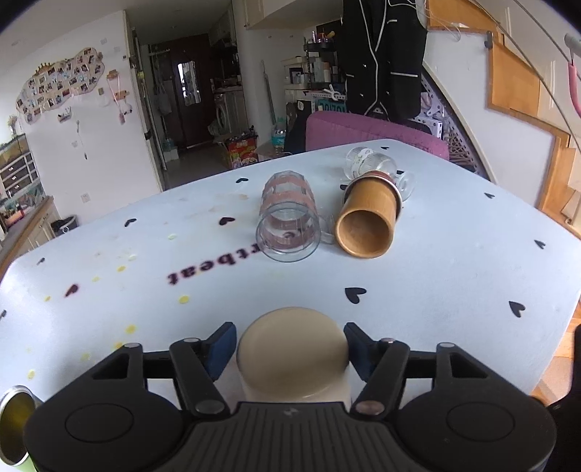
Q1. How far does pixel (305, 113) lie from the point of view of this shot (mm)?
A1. 1588 millimeters

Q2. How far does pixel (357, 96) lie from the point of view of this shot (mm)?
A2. 959 millimeters

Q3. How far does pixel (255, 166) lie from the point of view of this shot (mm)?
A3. 626 millimeters

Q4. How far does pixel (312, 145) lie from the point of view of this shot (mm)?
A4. 1188 millimeters

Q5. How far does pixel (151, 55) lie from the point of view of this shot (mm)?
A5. 2640 millimeters

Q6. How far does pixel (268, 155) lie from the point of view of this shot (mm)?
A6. 2313 millimeters

